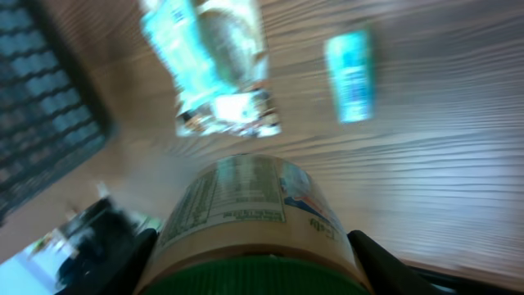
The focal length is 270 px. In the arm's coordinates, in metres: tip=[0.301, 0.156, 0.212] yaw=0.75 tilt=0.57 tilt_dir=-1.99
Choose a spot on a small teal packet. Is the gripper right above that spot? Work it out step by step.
Small teal packet: at (348, 58)
Spot straight below the gripper: (370, 78)
Gap right in the picture: about -0.020 m
Gap up in the picture: about 0.016 m
Picture right, in the arm's axes = (cos(yaw), sin(yaw)) = (cos(0.75), sin(0.75)) = (0.732, 0.682)
Picture up, in the arm's axes = (-sin(yaw), cos(yaw)) = (-0.682, 0.732)
Move = gap right * picture right + gap up * picture up = -0.020 * (0.732, 0.682) + 0.016 * (-0.682, 0.732) = (-0.026, -0.002) m
New position = tip + move = (0.301, 0.156) + (-0.026, -0.002) = (0.275, 0.154) m
Length of the move = sqrt((-0.026)^2 + (-0.002)^2) = 0.026 m
Lined up (within 0.02 m)? 0.026 >= 0.02, so no
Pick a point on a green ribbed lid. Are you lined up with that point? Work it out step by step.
Green ribbed lid: at (251, 274)
Spot straight below the gripper: (370, 78)
Gap right in the picture: about 0.012 m (measured parallel to the ground, though from here the point appears left of the landing spot)
Gap up in the picture: about 0.029 m (measured parallel to the ground, though from here the point appears below the landing spot)
Picture right, in the arm's axes = (cos(yaw), sin(yaw)) = (cos(0.75), sin(0.75)) = (0.732, 0.682)
Picture up, in the arm's axes = (-sin(yaw), cos(yaw)) = (-0.682, 0.732)
Move = gap right * picture right + gap up * picture up = 0.012 * (0.732, 0.682) + 0.029 * (-0.682, 0.732) = (-0.011, 0.029) m
New position = tip + move = (0.301, 0.156) + (-0.011, 0.029) = (0.290, 0.185) m
Length of the move = sqrt((-0.011)^2 + 0.029^2) = 0.031 m
Lined up (within 0.02 m)? 0.031 >= 0.02, so no
